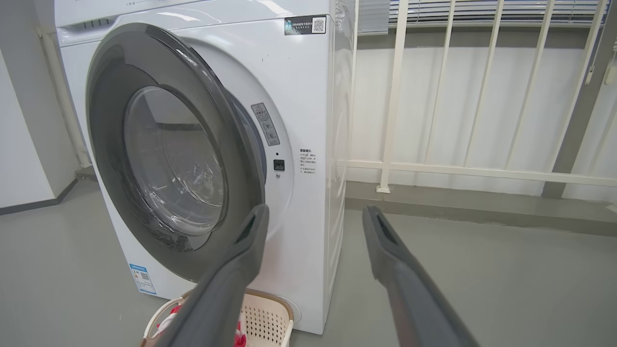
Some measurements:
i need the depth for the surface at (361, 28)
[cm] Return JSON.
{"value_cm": 121.0}
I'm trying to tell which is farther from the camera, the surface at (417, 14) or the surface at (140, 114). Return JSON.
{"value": "surface at (417, 14)"}
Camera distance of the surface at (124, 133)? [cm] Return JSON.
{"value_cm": 52.2}
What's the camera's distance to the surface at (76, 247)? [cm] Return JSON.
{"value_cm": 105.4}
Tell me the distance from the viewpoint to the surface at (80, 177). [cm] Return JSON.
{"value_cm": 179.7}
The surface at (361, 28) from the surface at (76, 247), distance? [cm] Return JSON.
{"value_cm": 174.8}
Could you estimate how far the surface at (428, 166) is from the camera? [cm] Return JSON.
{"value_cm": 130.5}
